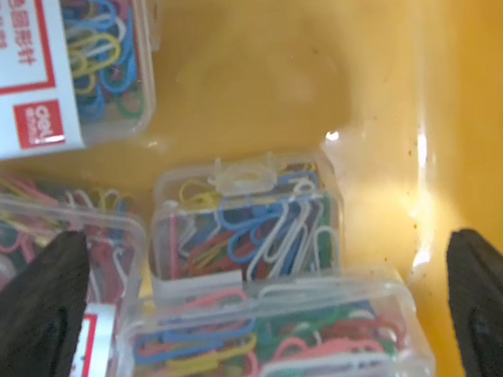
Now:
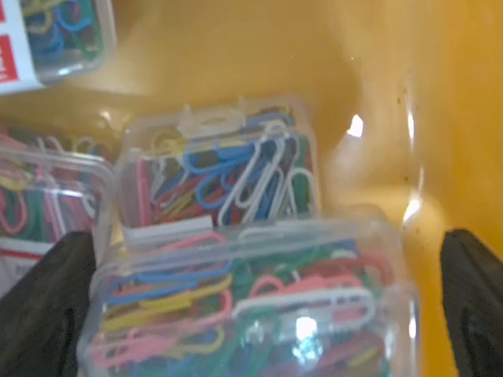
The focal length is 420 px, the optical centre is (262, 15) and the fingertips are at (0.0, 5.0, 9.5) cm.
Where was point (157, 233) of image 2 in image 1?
[186, 287]
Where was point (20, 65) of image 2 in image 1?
[67, 128]
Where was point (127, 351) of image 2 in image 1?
out of view
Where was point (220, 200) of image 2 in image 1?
[250, 254]
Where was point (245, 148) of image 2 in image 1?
[276, 206]
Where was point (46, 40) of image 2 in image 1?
[89, 101]
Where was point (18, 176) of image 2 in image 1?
[50, 234]
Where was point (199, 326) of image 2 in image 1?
out of view
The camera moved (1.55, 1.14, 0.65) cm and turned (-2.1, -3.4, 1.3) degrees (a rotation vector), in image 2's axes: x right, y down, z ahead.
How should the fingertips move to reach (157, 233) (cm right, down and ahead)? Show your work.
Same point in image 1: (186, 287)
Lens distortion: small
Without the rotation = (186, 287) rotated by (2.1, 3.4, -1.3) degrees = (219, 265)
Shift in x = 219 - 157 = 62 px
Pixels from centre = 219 - 262 = -43 px
Depth = (focal length · move right - pixels from centre · move ahead) / shift = (420 · 1.55 - (-43) · 0.65) / 62 = (651 - (-27.95)) / 62 = 678.95 / 62 = 11.0 cm
Right of the camera ≈ -2.8 cm
Down from the camera ≈ 5.4 cm
From the fingertips = (right, down, depth) - fingertips = (-2.8, 5.4, 11.0) - (0.0, 5.0, 9.5) = (-2.8, 0.4, 1.5) cm
If I closed now, would that point be between the fingertips? maybe
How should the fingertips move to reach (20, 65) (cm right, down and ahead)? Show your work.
Same point in image 1: (67, 128)
Lens distortion: small
Without the rotation = (67, 128) rotated by (2.1, 3.4, -1.3) degrees = (100, 113)
Shift in x = 100 - 20 = 80 px
Pixels from centre = 100 - 262 = -162 px
Depth = (focal length · move right - pixels from centre · move ahead) / shift = (420 · 1.55 - (-162) · 0.65) / 80 = (651 - (-105.3)) / 80 = 756.3 / 80 = 9.5 cm
Right of the camera = (x - centre x) · depth / focal length = (20 - 262) · 9.5 / 420 = -5.5 cm
Down from the camera = (y - centre y) · depth / focal length = (65 - 15) · 9.5 / 420 = 1.1 cm
From the fingertips = (right, down, depth) - fingertips = (-5.5, 1.1, 9.5) - (0.0, 5.0, 9.5) = (-5.5, -3.9, 0.0) cm
If I closed now, would that point be between the fingertips? no
